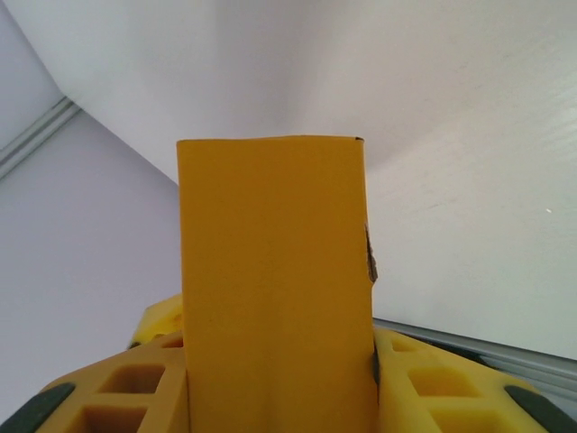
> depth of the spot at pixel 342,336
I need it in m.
0.072
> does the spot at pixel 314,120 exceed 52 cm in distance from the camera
No.
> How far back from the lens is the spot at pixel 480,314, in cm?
34.4
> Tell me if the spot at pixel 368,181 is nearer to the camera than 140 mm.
No.
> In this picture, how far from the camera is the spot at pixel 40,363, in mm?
613
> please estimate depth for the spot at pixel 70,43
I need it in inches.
16.8
